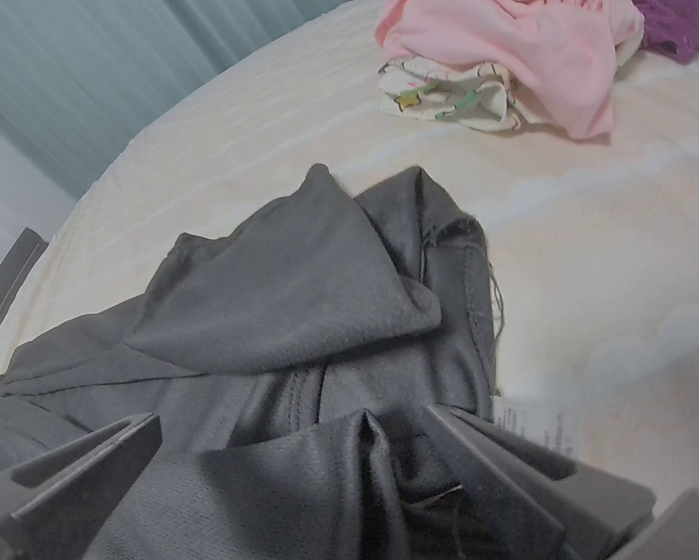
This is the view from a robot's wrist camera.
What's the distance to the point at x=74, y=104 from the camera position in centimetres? The point at x=74, y=104 sits about 106.4 centimetres away.
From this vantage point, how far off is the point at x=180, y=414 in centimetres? Close to 12.1 centimetres.
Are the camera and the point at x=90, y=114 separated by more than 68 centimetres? yes
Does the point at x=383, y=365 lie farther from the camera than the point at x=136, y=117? no
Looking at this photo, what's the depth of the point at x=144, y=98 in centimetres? Around 116.9 centimetres.
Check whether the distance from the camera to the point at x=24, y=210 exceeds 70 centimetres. yes
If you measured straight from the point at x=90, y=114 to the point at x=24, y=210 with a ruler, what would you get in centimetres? I get 97.0 centimetres.
